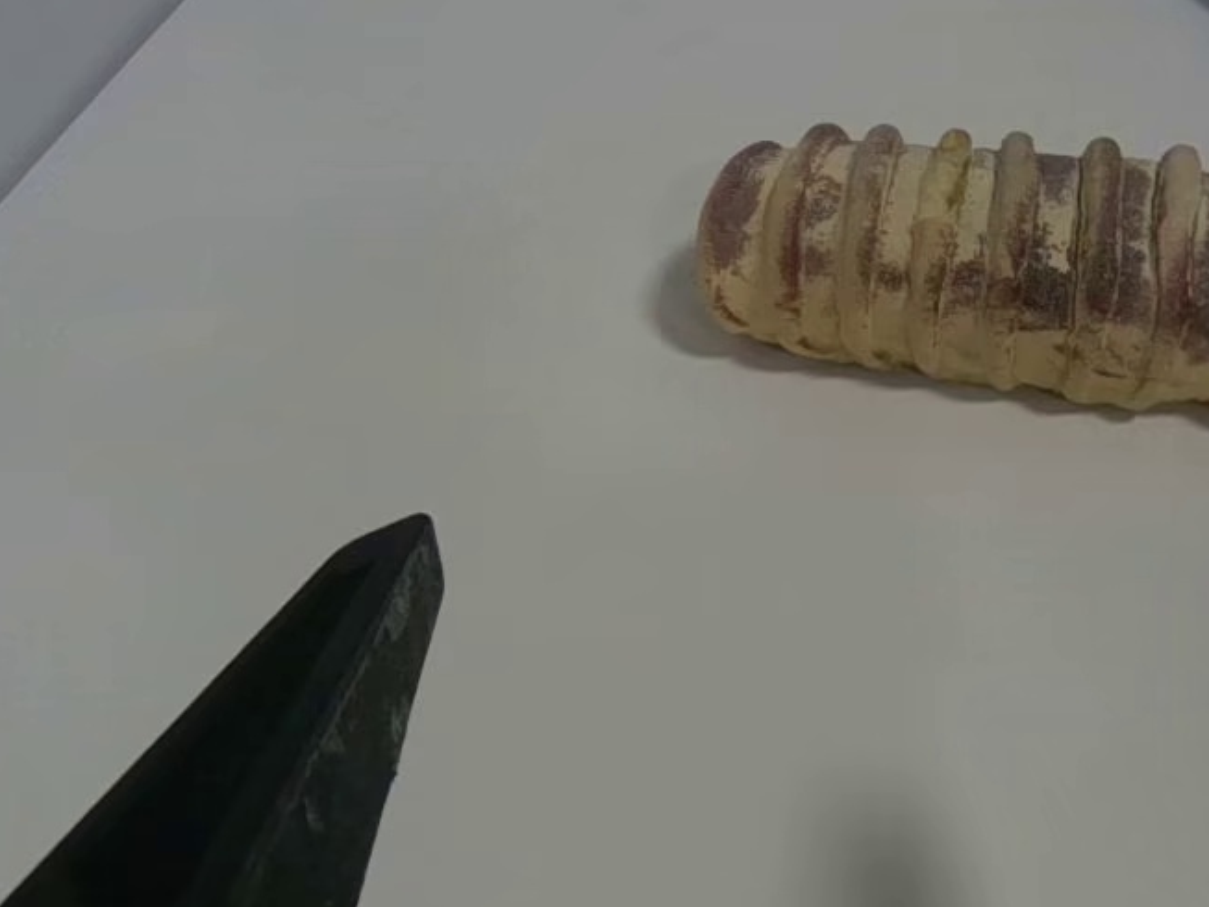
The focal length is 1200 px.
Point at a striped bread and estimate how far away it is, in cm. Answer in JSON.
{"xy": [1030, 271], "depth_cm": 24.7}
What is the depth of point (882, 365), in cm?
27.5
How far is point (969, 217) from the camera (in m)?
0.254
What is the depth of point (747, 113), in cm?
37.2
